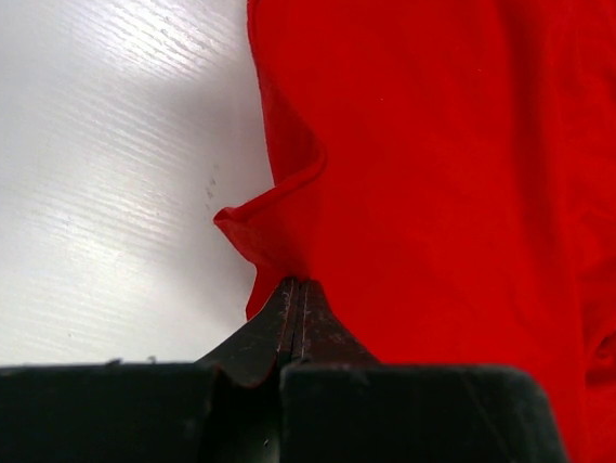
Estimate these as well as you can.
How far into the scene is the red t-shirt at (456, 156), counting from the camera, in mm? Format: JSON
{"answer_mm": 261}
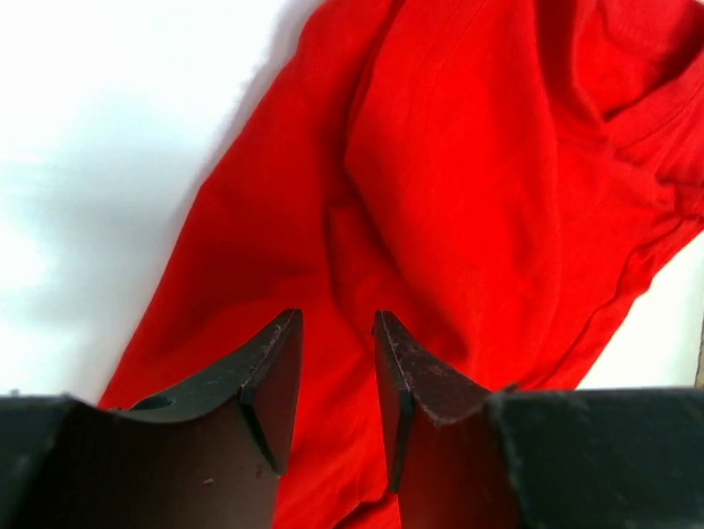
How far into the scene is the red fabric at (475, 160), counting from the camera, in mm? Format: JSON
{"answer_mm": 172}
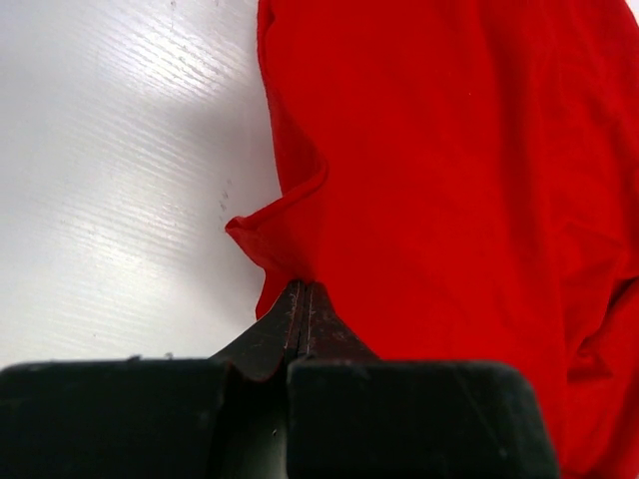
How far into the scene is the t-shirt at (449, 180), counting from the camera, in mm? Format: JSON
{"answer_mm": 264}
